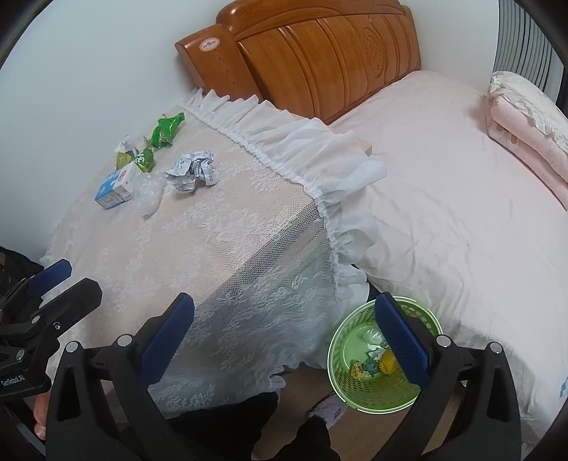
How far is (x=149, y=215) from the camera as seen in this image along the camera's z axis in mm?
292

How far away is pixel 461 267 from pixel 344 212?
1.401 ft

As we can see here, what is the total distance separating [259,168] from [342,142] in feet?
0.361

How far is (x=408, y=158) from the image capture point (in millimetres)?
619

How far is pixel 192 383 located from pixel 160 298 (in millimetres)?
210

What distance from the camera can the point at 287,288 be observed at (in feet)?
0.944

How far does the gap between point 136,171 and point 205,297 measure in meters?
0.303

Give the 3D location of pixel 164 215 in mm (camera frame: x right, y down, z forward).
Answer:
(-171, -27, 281)

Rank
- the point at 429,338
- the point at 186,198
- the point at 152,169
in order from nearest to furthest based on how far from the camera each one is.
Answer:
the point at 429,338 < the point at 186,198 < the point at 152,169

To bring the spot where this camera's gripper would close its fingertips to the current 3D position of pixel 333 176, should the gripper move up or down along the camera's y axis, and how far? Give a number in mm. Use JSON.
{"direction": "up", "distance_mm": 101}

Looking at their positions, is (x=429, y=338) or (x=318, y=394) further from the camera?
(x=318, y=394)

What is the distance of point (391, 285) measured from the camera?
1.632 feet

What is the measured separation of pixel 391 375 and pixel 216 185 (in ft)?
2.211

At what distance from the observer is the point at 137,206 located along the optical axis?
0.270 metres

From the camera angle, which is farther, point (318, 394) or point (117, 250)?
point (318, 394)

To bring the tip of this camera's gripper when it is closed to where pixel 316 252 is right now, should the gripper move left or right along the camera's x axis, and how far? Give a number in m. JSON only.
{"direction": "right", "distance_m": 0.040}

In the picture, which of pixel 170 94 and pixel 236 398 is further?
pixel 170 94

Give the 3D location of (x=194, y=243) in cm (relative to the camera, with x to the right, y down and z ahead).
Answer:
(-10.4, 1.1, 24.0)

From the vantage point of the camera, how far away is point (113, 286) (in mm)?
244

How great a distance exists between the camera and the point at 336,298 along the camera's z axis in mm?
385

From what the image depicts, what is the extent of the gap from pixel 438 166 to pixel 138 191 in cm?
81.8

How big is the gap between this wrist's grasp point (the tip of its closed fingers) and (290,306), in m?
0.217

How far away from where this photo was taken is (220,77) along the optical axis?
459 mm

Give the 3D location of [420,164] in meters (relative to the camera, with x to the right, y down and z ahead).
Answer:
(0.453, -0.228, 0.597)

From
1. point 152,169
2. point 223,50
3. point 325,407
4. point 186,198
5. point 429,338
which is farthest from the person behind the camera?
point 325,407

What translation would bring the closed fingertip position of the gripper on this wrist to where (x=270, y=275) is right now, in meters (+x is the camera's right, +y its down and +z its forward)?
(-0.016, 0.012, 0.119)

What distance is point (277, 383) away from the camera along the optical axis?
0.642 metres
